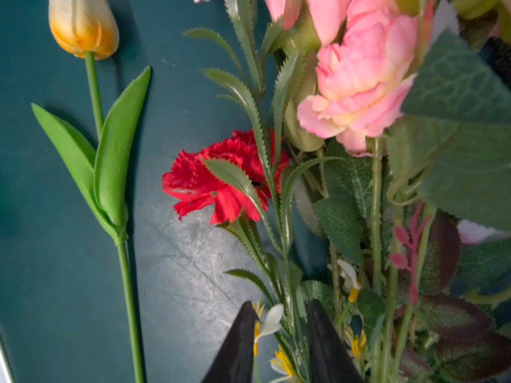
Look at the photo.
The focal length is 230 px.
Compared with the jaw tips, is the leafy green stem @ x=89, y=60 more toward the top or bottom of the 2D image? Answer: Top.
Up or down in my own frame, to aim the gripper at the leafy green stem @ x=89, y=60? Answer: Up.
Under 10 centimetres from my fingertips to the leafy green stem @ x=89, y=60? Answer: No.
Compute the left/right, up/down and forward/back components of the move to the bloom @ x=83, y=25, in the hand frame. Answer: 11.7 centimetres left / 11.1 centimetres up / 9.8 centimetres forward.
